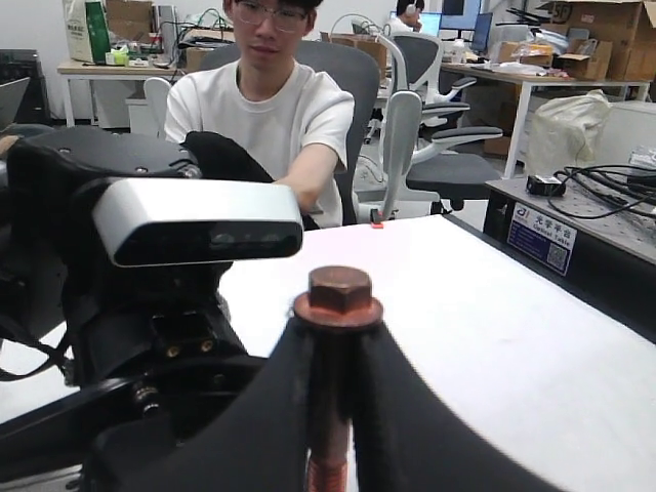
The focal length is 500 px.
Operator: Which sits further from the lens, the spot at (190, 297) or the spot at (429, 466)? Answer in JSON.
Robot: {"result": "spot at (190, 297)"}
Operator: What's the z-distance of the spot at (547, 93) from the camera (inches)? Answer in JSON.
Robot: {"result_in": 122.2}
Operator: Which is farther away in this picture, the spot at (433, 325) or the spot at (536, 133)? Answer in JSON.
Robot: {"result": "spot at (536, 133)"}
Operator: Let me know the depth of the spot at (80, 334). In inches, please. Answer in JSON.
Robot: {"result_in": 7.2}
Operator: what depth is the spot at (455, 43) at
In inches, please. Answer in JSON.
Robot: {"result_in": 139.4}
